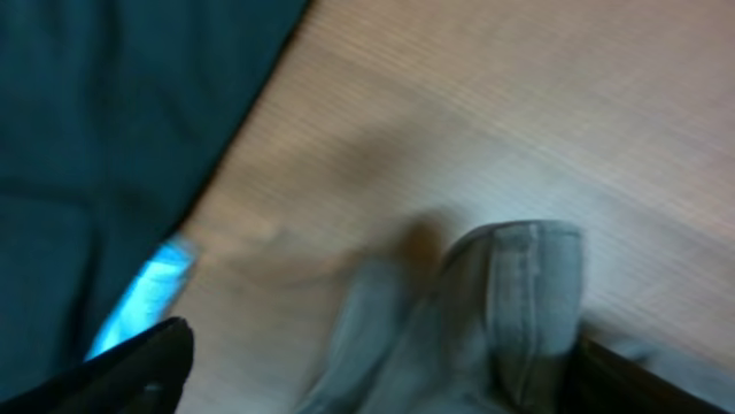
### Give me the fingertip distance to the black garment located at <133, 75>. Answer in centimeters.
15.5

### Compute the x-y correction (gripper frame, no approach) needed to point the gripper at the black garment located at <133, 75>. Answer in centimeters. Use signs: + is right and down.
-10.4, -5.3

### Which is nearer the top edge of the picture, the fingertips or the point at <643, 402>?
the fingertips

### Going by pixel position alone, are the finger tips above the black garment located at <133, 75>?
no

